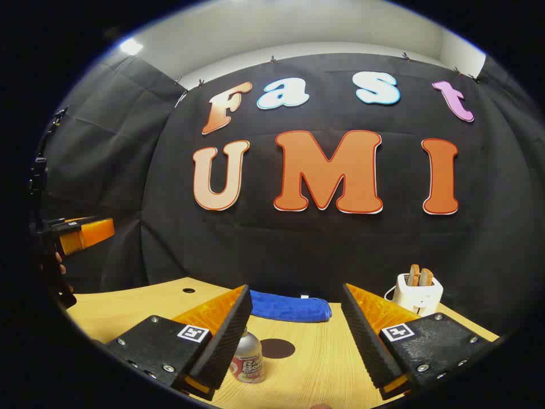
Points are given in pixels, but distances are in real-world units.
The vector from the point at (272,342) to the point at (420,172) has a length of twenty-six inches.
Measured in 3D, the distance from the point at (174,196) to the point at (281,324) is twenty-eight inches.
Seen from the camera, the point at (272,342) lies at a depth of twelve inches.
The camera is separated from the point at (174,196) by twenty-nine inches.
